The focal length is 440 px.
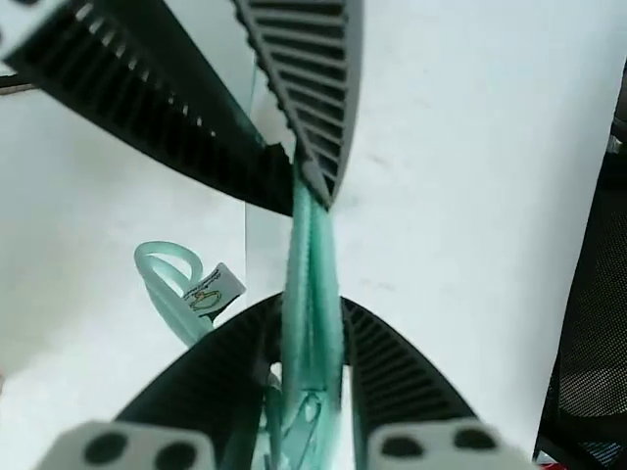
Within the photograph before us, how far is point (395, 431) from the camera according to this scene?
0.082 metres

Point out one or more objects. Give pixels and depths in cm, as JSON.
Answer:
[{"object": "pouch", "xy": [312, 257], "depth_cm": 11.4}]

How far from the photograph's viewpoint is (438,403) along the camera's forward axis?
0.292 ft

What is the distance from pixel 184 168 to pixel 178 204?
18.8cm

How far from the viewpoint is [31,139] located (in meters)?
0.240

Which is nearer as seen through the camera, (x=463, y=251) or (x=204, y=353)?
(x=204, y=353)

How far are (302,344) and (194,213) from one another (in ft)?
0.648

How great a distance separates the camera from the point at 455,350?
437mm

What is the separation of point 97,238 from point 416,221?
255 mm

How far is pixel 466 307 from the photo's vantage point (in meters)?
0.439

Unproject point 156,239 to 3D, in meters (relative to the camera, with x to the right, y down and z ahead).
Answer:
(-0.096, 0.006, 0.281)

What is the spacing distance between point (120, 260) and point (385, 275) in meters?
0.213

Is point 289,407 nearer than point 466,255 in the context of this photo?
Yes

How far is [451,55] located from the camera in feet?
1.292

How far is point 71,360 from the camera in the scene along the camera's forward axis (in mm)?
265

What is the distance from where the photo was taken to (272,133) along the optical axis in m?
0.310

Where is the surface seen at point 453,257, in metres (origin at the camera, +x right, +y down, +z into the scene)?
(0.136, 0.026, 0.421)

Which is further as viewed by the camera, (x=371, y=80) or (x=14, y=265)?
(x=371, y=80)
